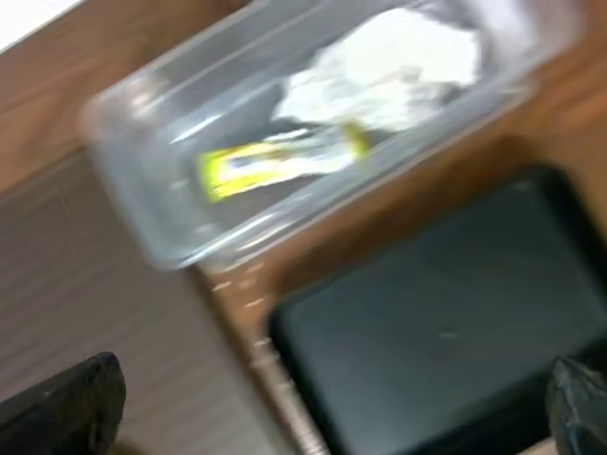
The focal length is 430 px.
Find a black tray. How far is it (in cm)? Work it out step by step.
Pixel: (419, 341)
Edges: (411, 237), (524, 448)
Size in pixels = √((524 − 411)² + (448 − 237)²) = 239 px
True size ≈ 19.4 cm
Depth = focal length × true size / size in pixels = 430 × 19.4 / 239 = 34.9 cm
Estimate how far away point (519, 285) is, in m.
0.363
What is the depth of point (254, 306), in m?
0.375
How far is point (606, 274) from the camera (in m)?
0.342
